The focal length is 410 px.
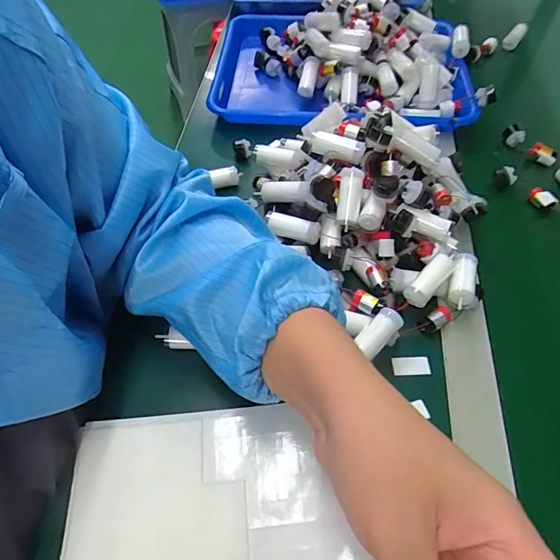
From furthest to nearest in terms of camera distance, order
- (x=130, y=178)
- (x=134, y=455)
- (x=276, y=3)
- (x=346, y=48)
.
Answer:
(x=276, y=3) → (x=346, y=48) → (x=134, y=455) → (x=130, y=178)

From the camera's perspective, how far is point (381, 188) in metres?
0.36

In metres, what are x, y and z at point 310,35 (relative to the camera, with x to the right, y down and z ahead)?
(0.039, -0.314, 0.530)

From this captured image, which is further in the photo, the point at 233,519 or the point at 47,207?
the point at 233,519

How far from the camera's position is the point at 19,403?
22.5 centimetres

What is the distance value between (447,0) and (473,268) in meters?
0.69

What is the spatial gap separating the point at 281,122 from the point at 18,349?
1.360 ft

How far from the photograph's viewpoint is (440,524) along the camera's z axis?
0.18 m

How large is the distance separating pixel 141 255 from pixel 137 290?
0.088 ft

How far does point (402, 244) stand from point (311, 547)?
0.25 m

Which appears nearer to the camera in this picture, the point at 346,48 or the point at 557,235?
the point at 557,235

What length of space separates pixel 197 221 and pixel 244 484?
19.1 centimetres

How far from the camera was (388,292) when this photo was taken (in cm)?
35.9

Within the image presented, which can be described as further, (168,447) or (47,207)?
(168,447)

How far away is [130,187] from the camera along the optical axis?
275mm

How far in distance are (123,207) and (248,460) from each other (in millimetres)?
200

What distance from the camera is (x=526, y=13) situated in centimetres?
89.6

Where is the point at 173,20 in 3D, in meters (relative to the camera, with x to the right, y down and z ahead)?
(-0.395, -0.960, 1.528)

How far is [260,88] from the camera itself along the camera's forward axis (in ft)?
1.98

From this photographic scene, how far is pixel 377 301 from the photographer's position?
1.141 ft

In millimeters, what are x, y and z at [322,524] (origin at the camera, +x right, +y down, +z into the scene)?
(28, 164, 278)

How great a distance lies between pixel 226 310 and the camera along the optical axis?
0.893 feet

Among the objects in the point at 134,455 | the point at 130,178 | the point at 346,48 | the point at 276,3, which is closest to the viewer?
the point at 130,178
